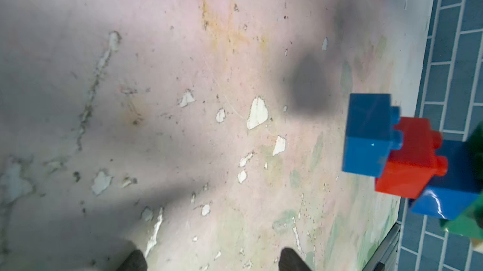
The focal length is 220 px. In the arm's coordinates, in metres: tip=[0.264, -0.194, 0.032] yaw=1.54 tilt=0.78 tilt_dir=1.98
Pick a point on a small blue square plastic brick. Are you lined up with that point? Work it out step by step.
Small blue square plastic brick: pixel (371, 139)
Spot straight below the gripper: (184, 229)
Offset right in the picture: about 0.077 m
Offset up in the picture: about 0.040 m
Picture right, in the arm's axes = (cos(yaw), sin(yaw)) = (cos(1.54), sin(1.54)) = (0.031, 1.000)
Picture up, in the arm's axes = (-sin(yaw), cos(yaw)) = (-1.000, 0.031)
Move = offset right * picture right + offset up * picture up = 0.077 * (0.031, 1.000) + 0.040 * (-1.000, 0.031) = (-0.038, 0.078) m
New position = tip + move = (0.264, -0.194) + (-0.038, 0.078) = (0.226, -0.116) m
Length of the move = sqrt((-0.038)^2 + 0.078^2) = 0.087 m
Lined up (within 0.02 m)? 0.087 >= 0.02, so no
